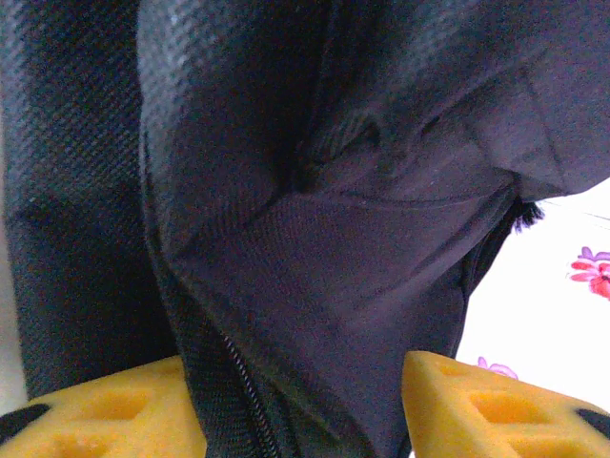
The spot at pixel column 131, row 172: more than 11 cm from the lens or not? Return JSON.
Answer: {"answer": false}
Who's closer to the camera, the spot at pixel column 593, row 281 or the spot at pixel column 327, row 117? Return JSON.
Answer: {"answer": "spot at pixel column 327, row 117"}
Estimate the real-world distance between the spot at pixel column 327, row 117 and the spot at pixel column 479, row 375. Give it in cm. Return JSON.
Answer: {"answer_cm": 6.1}
